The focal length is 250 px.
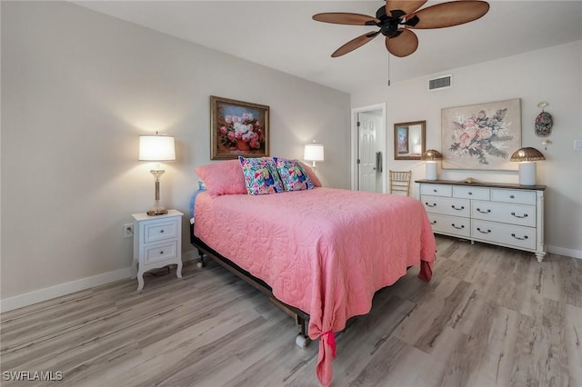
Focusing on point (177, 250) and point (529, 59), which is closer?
point (177, 250)

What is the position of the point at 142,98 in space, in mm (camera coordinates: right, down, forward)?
(-1475, -943, 2504)

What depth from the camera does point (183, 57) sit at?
2736 millimetres

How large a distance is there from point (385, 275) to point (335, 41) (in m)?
2.48

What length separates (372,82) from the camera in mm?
4234

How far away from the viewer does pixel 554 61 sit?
2932mm

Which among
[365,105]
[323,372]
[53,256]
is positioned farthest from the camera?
[365,105]

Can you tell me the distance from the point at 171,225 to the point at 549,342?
288 cm

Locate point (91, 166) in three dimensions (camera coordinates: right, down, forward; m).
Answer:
(-1.79, -0.24, 2.26)

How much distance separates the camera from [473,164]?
354cm

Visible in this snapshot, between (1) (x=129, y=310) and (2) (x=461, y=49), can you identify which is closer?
(1) (x=129, y=310)

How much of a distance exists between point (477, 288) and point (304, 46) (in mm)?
3004

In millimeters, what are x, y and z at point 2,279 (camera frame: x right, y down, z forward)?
(-2186, 651, 1911)

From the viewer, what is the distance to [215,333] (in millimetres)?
1667

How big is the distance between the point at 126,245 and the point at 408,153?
4153 millimetres

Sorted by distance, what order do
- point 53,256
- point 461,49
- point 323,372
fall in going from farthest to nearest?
1. point 461,49
2. point 53,256
3. point 323,372

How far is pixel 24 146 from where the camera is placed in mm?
1957

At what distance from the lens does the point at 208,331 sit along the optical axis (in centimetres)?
170

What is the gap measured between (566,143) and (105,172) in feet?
16.2

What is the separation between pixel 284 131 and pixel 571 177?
352 centimetres

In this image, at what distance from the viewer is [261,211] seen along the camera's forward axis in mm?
1837

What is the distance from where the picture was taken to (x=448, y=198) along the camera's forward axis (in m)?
3.46

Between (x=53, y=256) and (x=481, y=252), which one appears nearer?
(x=53, y=256)
